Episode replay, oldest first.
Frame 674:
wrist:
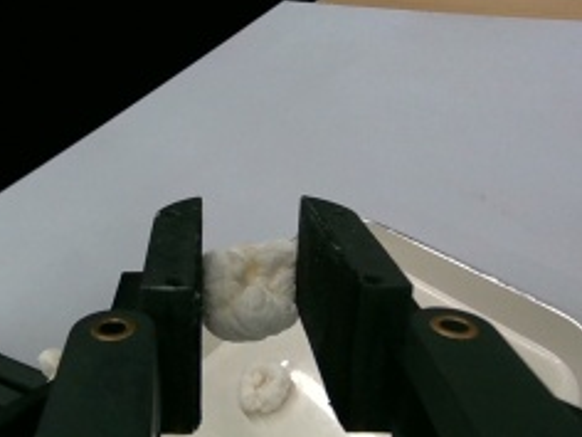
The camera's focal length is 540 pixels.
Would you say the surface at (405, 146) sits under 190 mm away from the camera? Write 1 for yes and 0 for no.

0

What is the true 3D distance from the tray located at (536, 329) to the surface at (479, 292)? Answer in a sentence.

The distance of the tray located at (536, 329) from the surface at (479, 292) is about 25 mm.

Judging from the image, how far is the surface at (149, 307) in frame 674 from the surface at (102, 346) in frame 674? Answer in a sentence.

The segment joining the surface at (149, 307) in frame 674 and the surface at (102, 346) in frame 674 has a length of 11 mm.

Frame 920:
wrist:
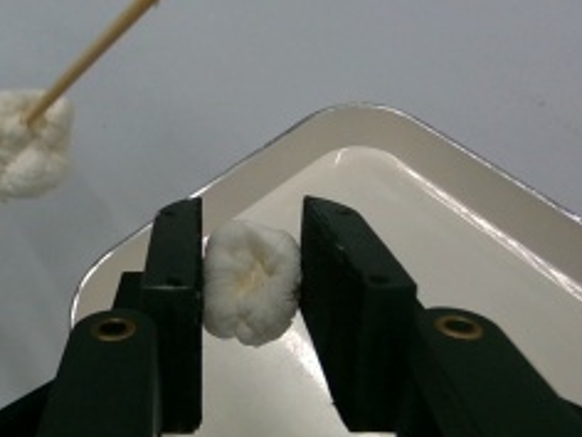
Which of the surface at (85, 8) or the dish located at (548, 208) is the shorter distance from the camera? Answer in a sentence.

Comparing the surface at (85, 8) and the dish located at (548, 208), the smaller distance from the camera belongs to the dish located at (548, 208).

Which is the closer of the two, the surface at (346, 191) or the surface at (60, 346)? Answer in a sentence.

In the depth comparison of the surface at (346, 191) and the surface at (60, 346), the closer one is the surface at (60, 346).

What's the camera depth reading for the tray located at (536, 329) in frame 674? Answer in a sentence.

Along the camera's viewing axis, the tray located at (536, 329) in frame 674 is 226 mm out.

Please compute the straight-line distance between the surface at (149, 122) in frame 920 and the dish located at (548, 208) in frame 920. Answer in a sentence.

The direct distance between the surface at (149, 122) in frame 920 and the dish located at (548, 208) in frame 920 works out to 171 mm.

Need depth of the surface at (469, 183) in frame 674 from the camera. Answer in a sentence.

The surface at (469, 183) in frame 674 sits 311 mm from the camera.

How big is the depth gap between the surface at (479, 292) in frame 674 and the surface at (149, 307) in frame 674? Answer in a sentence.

The extra depth of the surface at (479, 292) in frame 674 over the surface at (149, 307) in frame 674 is 170 mm.

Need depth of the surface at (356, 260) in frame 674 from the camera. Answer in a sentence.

Looking through the camera, the surface at (356, 260) in frame 674 is about 80 mm away.

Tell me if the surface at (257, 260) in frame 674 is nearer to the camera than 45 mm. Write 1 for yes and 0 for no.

0

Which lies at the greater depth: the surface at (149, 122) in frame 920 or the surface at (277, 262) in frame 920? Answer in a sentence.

Of the surface at (149, 122) in frame 920 and the surface at (277, 262) in frame 920, the one with the larger depth is the surface at (149, 122) in frame 920.

